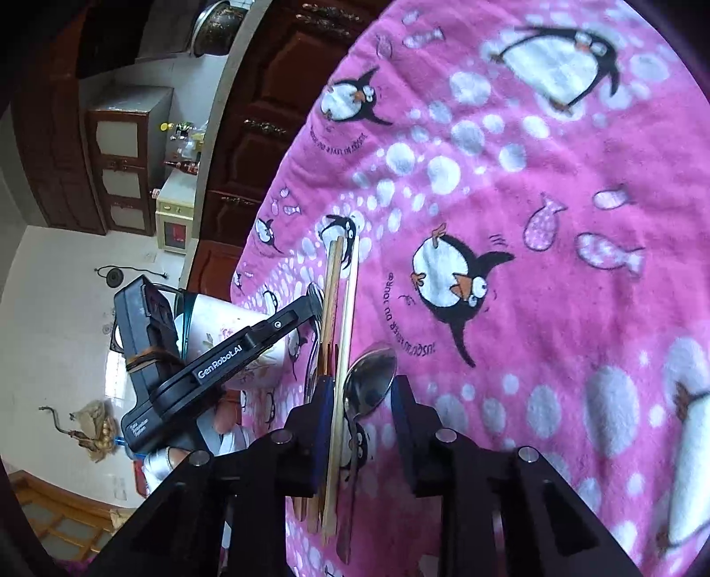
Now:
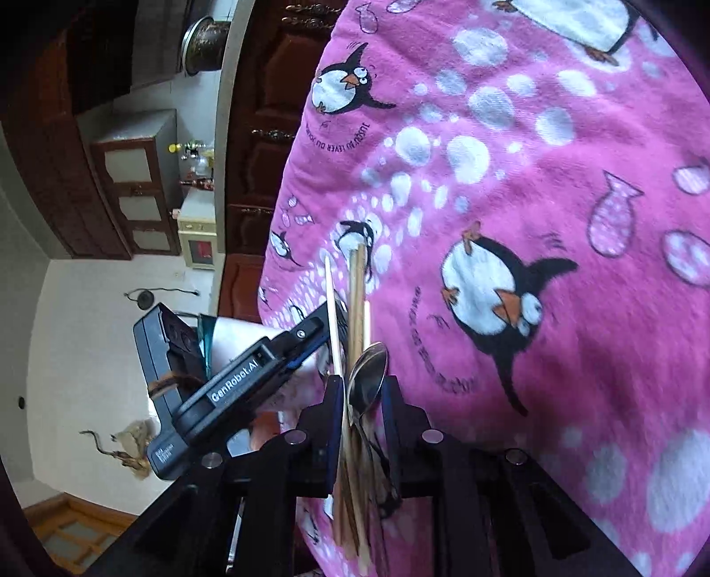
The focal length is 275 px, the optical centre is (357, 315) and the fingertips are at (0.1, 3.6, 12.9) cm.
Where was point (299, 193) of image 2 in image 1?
[293, 185]
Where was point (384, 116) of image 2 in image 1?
[380, 131]
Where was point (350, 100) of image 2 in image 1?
[355, 112]
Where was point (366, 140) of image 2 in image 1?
[362, 148]
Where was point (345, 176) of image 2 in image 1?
[338, 176]
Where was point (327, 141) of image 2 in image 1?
[328, 144]
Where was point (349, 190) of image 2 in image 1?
[339, 188]
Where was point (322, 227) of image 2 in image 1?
[308, 219]
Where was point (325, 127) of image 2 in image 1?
[328, 131]
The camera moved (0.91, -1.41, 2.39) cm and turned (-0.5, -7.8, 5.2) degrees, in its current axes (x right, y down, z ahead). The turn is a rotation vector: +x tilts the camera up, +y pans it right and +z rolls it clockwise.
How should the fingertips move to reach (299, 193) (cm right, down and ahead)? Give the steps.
Same point in image 1: (293, 185)
Lens distortion: too large to triangulate
Depth ≈ 20.4 cm
Right of the camera ≈ -4.7 cm
Down from the camera ≈ -9.9 cm
From the fingertips = (right, down, depth) − fingertips = (-4.7, -9.9, 20.4) − (0.1, 3.6, 12.9) = (-4.8, -13.5, 7.5) cm
Is that point where the fingertips would close? no
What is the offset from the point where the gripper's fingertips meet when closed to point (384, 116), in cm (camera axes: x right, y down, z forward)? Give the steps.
Same point in image 1: (380, 131)
Lens distortion: too large to triangulate
Depth ≈ 11.2 cm
Right of the camera ≈ 1.3 cm
Down from the camera ≈ -10.1 cm
From the fingertips = (right, down, depth) − fingertips = (1.3, -10.1, 11.2) − (0.1, 3.6, 12.9) = (1.2, -13.7, -1.7) cm
Is that point where the fingertips would close? no
